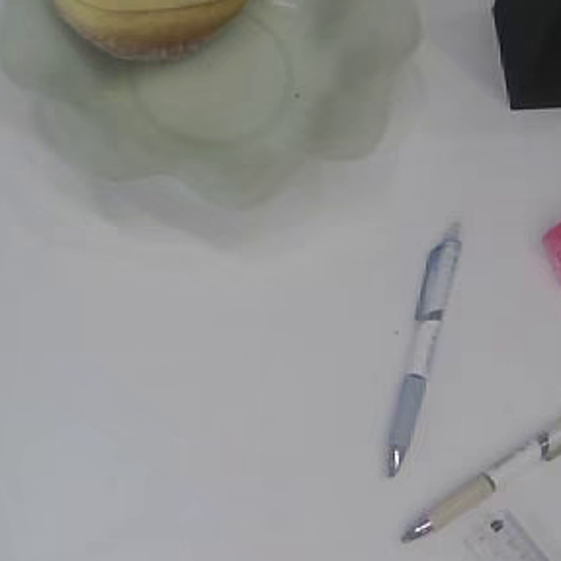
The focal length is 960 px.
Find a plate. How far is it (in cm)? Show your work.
Position in the image: (290, 88)
Edges: (30, 90), (391, 90)
Size in the image = 391 - 30 = 361 px
Physical size: about 18.6 cm
Distance = focal length * physical size / size in the image = 960 * 18.6 / 361 = 49.5 cm
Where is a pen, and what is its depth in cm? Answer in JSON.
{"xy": [442, 264], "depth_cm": 52.2}
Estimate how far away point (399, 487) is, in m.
0.49
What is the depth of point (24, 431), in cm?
48.6
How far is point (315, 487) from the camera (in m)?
0.49
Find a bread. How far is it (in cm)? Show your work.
Position in the image: (137, 16)
Edges: (63, 18), (231, 18)
Size in the image = 231 - 63 = 168 px
Physical size: about 9.0 cm
Distance = focal length * physical size / size in the image = 960 * 9.0 / 168 = 51.4 cm
